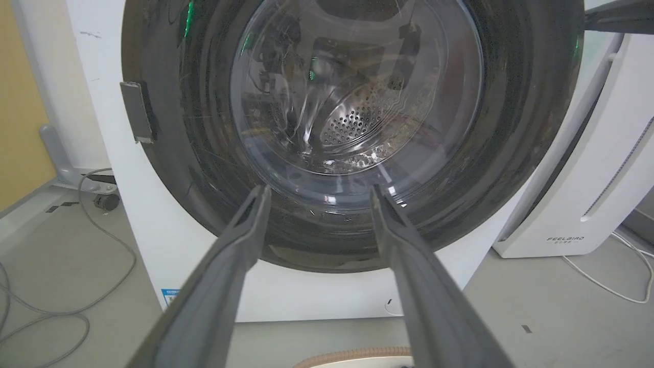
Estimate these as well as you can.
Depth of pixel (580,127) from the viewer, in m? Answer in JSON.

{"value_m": 0.552}

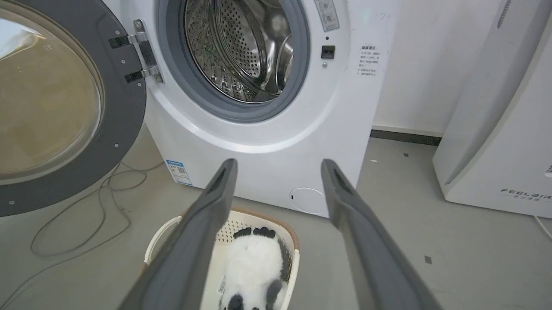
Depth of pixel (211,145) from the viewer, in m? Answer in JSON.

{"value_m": 0.586}

